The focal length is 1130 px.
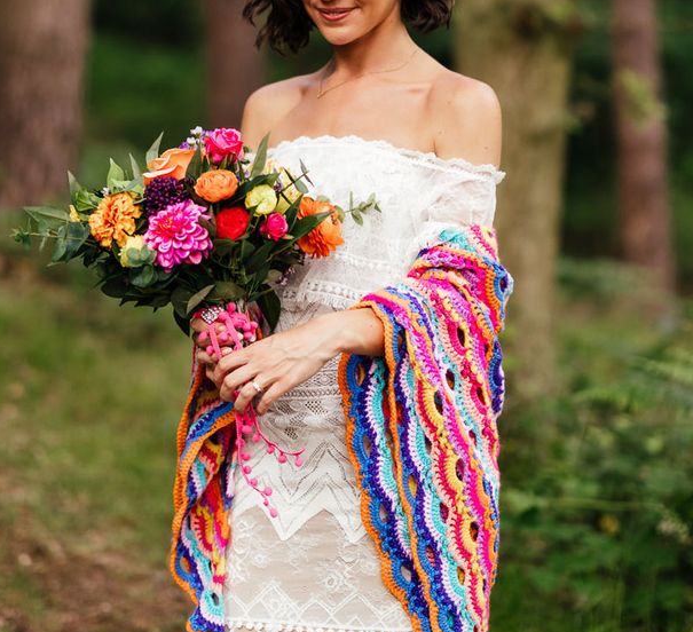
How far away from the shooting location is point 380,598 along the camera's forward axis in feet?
8.34

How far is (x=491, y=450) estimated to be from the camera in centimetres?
265

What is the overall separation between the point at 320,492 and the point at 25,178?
7.42 metres

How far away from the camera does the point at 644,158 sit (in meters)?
13.7

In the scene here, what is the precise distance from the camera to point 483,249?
2560 mm

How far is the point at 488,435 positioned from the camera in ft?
8.63

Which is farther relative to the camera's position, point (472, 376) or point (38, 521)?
point (38, 521)

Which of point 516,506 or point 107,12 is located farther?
point 107,12

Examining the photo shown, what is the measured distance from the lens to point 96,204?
2483 mm

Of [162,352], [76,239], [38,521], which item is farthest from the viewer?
[162,352]

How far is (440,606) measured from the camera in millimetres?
2480

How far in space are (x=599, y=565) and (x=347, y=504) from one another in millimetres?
2160

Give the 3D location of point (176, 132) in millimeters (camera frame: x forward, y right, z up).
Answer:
(20516, -3053, 3312)

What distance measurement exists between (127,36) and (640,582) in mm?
23312

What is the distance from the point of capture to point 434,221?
8.48 ft

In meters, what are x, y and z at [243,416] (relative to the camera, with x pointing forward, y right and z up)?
(2.55, -0.23, -0.23)

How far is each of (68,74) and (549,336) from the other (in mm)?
5239

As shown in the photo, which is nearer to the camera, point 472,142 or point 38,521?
point 472,142

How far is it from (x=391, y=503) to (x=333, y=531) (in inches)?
6.7

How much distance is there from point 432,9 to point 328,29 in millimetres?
320

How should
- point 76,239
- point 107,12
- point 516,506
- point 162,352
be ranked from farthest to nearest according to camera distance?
point 107,12 > point 162,352 > point 516,506 > point 76,239

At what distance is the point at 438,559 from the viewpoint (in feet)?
8.15

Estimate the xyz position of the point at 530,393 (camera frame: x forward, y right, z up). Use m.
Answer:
(6.10, 0.99, -0.42)
